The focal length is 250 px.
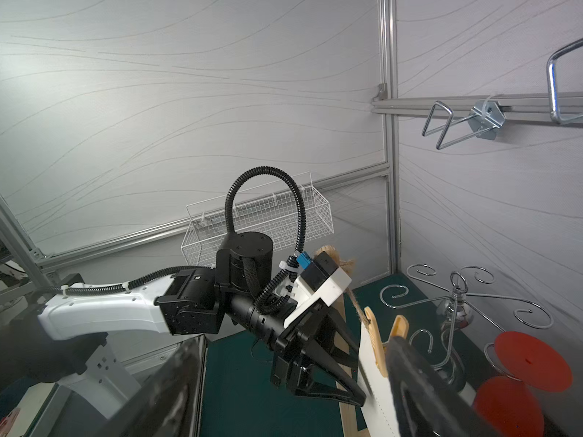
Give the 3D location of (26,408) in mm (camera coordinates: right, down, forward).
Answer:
(-702, 466, 654)

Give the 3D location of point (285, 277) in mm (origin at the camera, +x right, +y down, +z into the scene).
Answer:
(-7, 68, 310)

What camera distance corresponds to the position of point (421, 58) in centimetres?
55.3

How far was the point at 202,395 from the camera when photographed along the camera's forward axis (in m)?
0.678

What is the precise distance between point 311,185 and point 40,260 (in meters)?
0.725

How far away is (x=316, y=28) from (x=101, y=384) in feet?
2.667

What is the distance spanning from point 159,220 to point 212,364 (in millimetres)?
437

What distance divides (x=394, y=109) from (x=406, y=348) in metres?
0.663

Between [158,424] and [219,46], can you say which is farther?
[219,46]

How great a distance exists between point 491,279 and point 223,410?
70.4 centimetres

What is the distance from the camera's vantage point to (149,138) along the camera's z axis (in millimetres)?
589

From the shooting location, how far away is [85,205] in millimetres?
605

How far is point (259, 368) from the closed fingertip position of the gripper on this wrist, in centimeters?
72.2

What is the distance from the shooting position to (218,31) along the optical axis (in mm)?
552

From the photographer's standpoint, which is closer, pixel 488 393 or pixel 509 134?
pixel 488 393

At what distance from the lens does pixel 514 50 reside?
1.237 feet

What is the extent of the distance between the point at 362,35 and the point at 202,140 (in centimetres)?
48.1

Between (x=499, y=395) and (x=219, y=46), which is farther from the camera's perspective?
(x=219, y=46)

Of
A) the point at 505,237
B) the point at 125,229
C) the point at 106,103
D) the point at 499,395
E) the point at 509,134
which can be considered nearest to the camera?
the point at 499,395

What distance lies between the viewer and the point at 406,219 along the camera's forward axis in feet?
2.604

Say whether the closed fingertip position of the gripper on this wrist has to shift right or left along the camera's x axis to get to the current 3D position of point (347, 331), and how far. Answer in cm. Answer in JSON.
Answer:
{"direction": "right", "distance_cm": 6.9}

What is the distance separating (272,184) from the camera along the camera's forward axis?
2.343 ft

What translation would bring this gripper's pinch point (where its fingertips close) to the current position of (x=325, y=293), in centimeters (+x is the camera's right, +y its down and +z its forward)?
(3.7, 2.6, 16.8)

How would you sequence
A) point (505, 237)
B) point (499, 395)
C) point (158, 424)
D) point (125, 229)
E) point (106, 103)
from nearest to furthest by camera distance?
point (158, 424) → point (499, 395) → point (505, 237) → point (106, 103) → point (125, 229)

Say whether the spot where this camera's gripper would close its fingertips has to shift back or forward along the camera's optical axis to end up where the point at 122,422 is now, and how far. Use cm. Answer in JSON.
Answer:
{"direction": "back", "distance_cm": 3.2}

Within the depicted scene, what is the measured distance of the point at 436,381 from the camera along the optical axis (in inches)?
2.58

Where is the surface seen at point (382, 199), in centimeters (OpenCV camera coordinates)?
(30.5, -6.2, 82.3)
